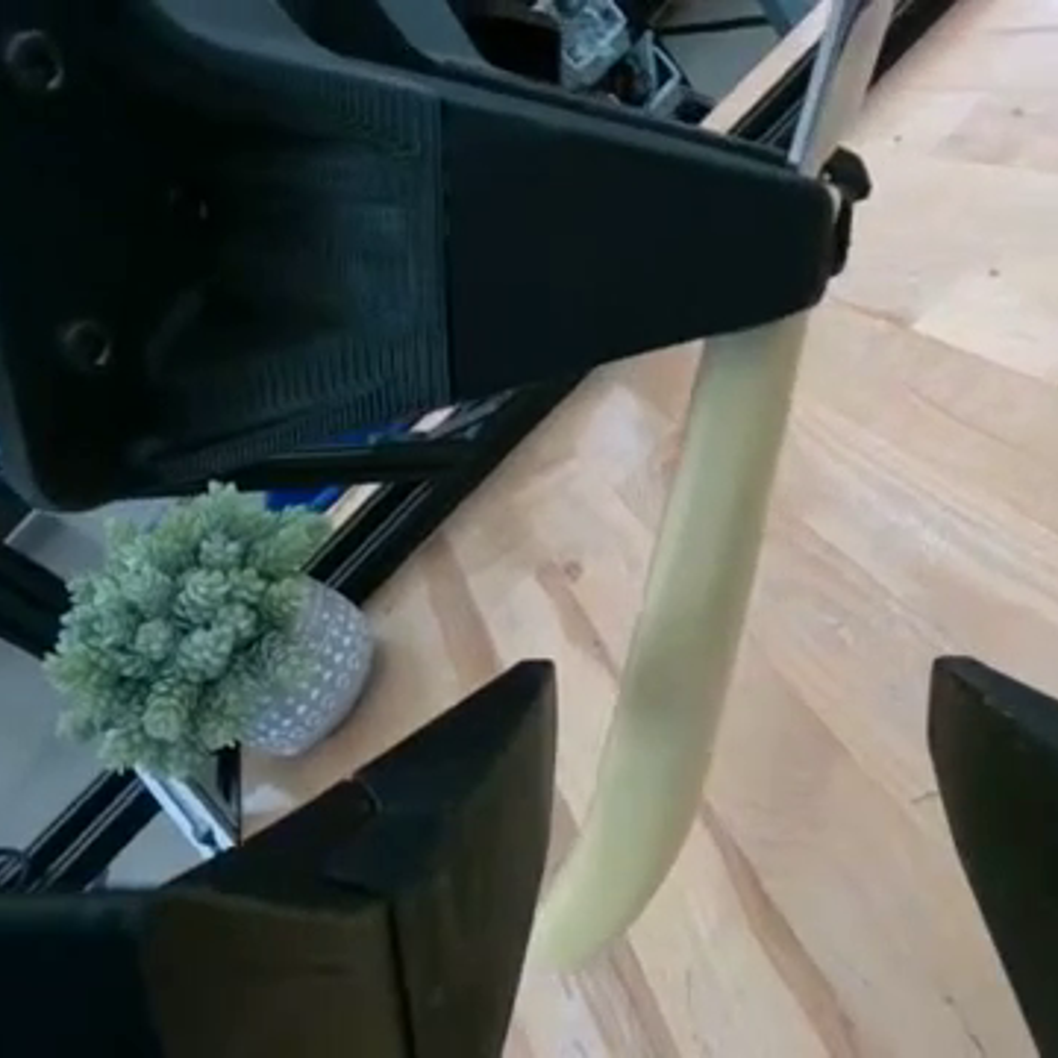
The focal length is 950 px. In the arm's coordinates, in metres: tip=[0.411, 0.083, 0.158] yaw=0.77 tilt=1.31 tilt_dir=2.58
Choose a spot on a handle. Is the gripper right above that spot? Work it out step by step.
Handle: pixel (689, 615)
Where the gripper would land: (738, 697)
Gap right in the picture: about 0.001 m
Gap up in the picture: about 0.004 m
Picture right, in the arm's axes = (cos(yaw), sin(yaw)) = (cos(0.77), sin(0.77)) = (0.718, 0.696)
Picture up, in the arm's axes = (-sin(yaw), cos(yaw)) = (-0.696, 0.718)
Move = gap right * picture right + gap up * picture up = 0.001 * (0.718, 0.696) + 0.004 * (-0.696, 0.718) = (-0.002, 0.004) m
New position = tip + move = (0.411, 0.083) + (-0.002, 0.004) = (0.409, 0.087) m
Length of the move = sqrt((-0.002)^2 + 0.004^2) = 0.004 m
Lined up (within 0.02 m)? 0.004 < 0.02, so yes
